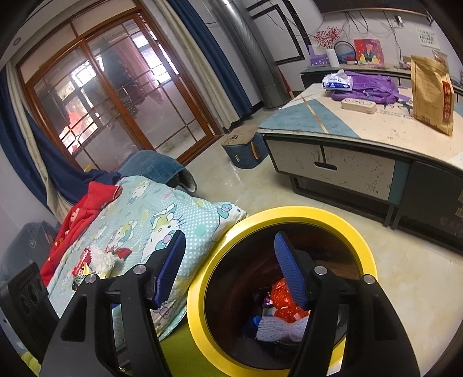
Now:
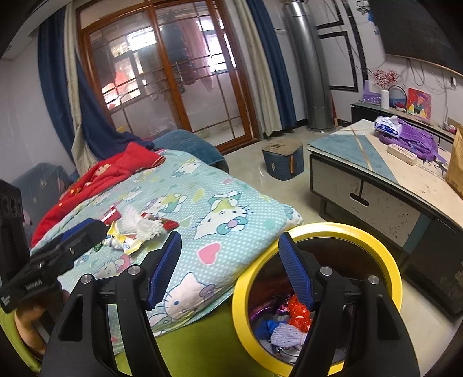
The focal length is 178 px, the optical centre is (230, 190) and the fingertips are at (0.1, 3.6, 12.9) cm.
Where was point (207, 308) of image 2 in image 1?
[173, 321]
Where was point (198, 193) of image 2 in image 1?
[143, 216]
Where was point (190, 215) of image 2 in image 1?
[140, 239]
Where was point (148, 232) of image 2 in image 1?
[103, 265]
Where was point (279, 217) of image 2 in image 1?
[210, 219]
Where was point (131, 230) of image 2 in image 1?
[95, 267]
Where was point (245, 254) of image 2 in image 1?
[181, 267]
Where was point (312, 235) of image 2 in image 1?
[259, 227]
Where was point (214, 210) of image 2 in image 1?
[154, 229]
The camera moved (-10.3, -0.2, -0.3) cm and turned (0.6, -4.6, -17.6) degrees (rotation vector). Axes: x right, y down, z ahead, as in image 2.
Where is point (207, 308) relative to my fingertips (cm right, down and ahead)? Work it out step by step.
Same point in image 1: (173, 321)
Lens distortion: too large to triangulate
Estimated depth ≈ 23.7 cm
Right of the camera ≈ -3.5 cm
Down from the camera ≈ 18.7 cm
Offset = (right, down, depth) - fingertips = (-3.5, 18.7, 23.7) - (0.1, 3.6, 12.9) = (-3.6, 15.1, 10.8) cm
Would closing now pinch that exact spot? no
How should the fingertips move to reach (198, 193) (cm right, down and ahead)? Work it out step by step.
Same point in image 1: (143, 216)
Lens distortion: too large to triangulate
Estimated depth ≈ 38.2 cm
Right of the camera = (x - centre x) × depth / focal length = (198 - 230) × 38.2 / 178 = -6.9 cm
Down from the camera = (y - centre y) × depth / focal length = (193 - 190) × 38.2 / 178 = 0.6 cm
Offset = (right, down, depth) - fingertips = (-6.9, 0.6, 38.2) - (0.1, 3.6, 12.9) = (-7.0, -3.0, 25.3) cm
Would closing now pinch that exact spot? no
